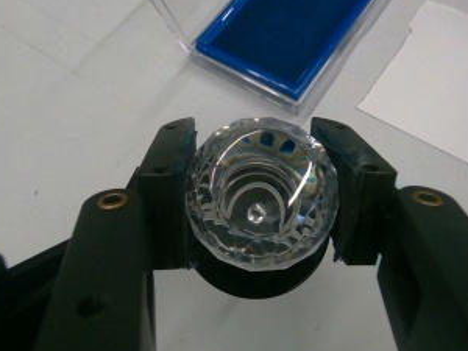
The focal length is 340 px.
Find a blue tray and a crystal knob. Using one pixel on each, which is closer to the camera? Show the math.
Blue tray: at (273, 36), depth ≈ 22.6 cm
Crystal knob: at (261, 200), depth ≈ 9.4 cm
Comparison: 9.4 < 22.6
Closer: crystal knob
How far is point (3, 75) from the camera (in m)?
0.257
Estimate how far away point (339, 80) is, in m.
0.224
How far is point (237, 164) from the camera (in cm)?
9.7
